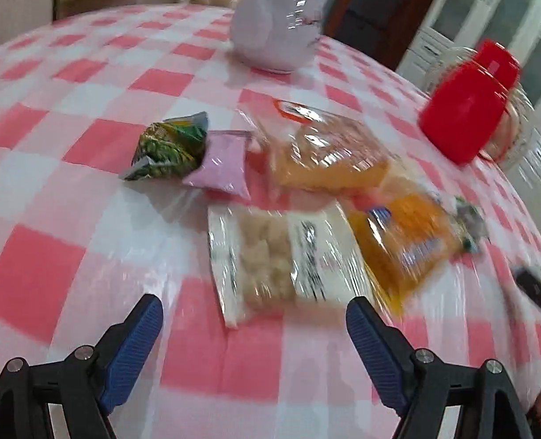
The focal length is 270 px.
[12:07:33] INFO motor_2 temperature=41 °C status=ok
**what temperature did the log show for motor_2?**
41 °C

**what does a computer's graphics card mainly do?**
renders images for the display

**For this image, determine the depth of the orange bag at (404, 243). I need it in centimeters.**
14.8

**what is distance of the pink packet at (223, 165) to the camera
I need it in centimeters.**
15.2

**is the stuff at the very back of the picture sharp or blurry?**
kind of blurry

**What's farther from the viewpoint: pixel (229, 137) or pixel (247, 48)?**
pixel (247, 48)

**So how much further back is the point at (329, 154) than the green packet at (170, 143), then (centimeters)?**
2.2

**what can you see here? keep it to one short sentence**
several shiny wrapped packets, a red container and a white container on a checked tablecloth, with black gripper fingers in front.

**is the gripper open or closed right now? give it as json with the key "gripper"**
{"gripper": "open"}

